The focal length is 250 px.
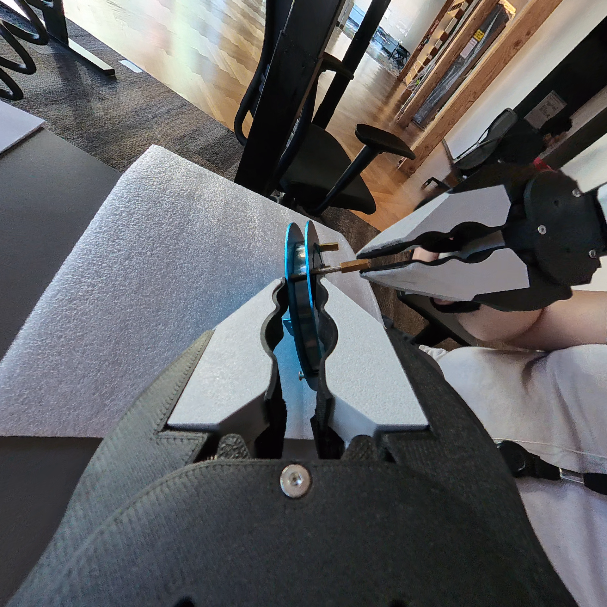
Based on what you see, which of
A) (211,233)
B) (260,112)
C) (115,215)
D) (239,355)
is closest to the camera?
(239,355)

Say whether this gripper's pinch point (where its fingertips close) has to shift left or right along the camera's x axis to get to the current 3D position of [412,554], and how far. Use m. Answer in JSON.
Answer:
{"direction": "right", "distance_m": 0.018}

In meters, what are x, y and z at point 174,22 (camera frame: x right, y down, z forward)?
(-1.154, -2.507, 2.271)

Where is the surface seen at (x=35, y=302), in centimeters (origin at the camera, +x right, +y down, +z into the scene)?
(-16.3, -0.1, 15.5)

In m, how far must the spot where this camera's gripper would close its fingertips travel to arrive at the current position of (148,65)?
2.42

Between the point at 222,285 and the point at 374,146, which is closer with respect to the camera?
the point at 222,285

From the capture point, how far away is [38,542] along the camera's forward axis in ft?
0.36

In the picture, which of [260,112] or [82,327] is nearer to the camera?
[82,327]

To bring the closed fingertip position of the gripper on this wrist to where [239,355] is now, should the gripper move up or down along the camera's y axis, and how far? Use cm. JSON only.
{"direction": "down", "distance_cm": 3.1}

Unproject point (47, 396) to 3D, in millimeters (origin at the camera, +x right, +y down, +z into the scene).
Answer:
(-135, 49, 134)

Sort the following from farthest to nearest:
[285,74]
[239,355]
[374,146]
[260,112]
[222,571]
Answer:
1. [374,146]
2. [260,112]
3. [285,74]
4. [239,355]
5. [222,571]

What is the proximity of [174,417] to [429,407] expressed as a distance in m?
0.07

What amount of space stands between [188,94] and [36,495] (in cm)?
232.8

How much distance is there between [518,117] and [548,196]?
12.738 feet

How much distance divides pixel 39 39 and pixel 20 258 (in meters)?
0.36

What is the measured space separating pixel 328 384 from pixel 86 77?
6.905 ft

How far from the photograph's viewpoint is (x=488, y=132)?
9.729 ft

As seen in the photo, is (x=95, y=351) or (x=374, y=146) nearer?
(x=95, y=351)

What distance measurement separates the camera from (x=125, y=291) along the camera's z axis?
0.591 feet

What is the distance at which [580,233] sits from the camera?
160 mm

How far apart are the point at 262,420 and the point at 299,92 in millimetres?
580

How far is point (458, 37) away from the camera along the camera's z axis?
3.60m

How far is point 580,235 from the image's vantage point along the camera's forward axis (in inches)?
6.29

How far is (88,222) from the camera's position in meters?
0.20

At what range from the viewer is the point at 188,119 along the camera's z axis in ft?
5.18

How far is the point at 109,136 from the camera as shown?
1.20m

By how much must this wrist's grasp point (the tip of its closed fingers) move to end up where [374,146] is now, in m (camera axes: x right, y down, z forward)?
(0.214, -0.455, 0.608)
